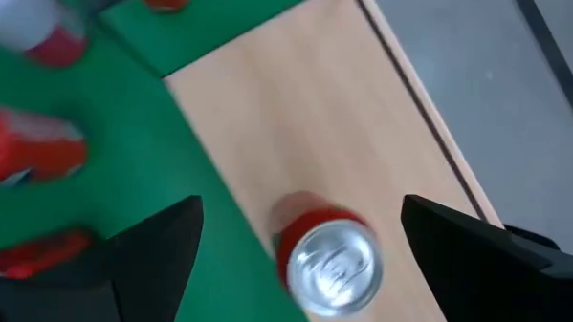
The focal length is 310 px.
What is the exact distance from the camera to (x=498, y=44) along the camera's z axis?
1.232m

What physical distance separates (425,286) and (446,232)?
263 millimetres

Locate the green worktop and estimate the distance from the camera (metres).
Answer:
(101, 132), 0.322 metres

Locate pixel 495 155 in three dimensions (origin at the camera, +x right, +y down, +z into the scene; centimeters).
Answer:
(82.3, -2.3, 122.8)

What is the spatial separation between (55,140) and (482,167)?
1.361 meters

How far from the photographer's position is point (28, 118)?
24.5cm

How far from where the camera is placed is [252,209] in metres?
0.292

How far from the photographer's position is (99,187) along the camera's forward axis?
0.322 metres

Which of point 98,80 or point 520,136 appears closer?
point 98,80

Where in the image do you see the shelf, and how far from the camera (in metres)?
(340, 123), 0.299 metres

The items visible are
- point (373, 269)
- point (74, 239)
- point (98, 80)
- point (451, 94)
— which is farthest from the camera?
point (451, 94)

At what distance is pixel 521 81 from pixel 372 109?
1.297 metres

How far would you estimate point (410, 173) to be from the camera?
306mm

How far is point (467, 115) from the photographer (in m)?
1.215

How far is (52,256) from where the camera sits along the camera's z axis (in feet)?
0.784

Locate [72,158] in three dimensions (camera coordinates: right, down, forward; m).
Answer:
(-0.205, -0.003, 0.291)

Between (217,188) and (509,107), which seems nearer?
(217,188)

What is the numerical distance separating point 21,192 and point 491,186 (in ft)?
4.636

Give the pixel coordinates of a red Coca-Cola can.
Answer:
[329,261]

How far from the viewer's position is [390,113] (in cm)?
30.3
